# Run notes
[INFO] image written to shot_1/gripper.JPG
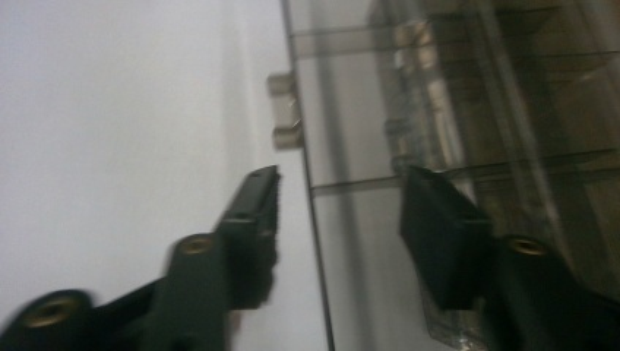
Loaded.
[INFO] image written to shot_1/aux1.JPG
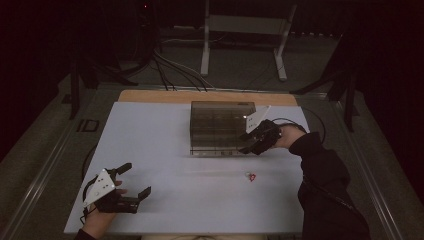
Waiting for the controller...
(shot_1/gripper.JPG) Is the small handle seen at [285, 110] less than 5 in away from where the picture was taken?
No.
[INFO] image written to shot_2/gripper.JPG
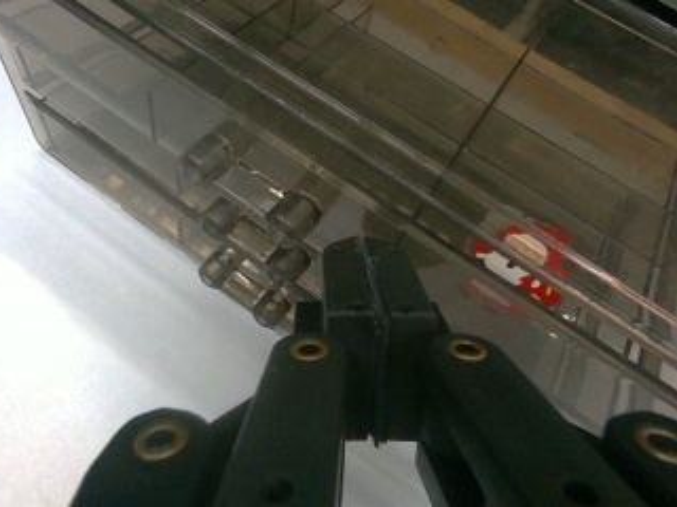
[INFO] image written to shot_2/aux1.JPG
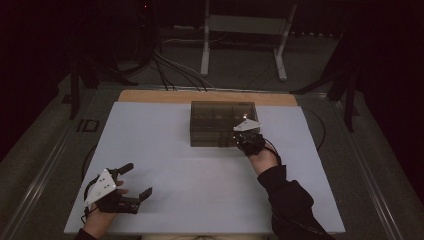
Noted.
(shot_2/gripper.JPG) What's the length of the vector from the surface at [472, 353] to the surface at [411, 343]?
0.4 in.
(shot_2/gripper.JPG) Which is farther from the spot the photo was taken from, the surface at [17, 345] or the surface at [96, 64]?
The surface at [17, 345].
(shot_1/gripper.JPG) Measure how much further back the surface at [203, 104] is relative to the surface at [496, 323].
6.3 in.
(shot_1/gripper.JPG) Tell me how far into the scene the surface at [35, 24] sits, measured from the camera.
9.0 in.
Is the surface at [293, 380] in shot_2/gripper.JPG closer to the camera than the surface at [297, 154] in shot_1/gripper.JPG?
Yes.
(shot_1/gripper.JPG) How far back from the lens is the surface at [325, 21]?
9.8 in.
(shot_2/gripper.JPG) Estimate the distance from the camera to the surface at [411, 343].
2.9 in.
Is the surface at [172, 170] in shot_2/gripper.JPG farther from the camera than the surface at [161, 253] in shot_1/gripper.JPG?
No.
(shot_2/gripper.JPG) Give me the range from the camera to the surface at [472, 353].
2.8 in.
